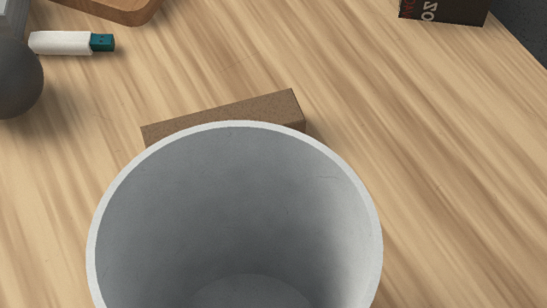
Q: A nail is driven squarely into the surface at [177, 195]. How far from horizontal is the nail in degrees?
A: approx. 4°
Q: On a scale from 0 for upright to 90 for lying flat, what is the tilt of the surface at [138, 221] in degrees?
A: approx. 4°
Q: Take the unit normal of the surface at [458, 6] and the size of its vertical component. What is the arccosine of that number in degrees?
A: approx. 90°
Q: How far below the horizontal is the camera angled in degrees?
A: approx. 56°
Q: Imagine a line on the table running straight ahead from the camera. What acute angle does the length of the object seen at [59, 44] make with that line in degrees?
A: approx. 89°
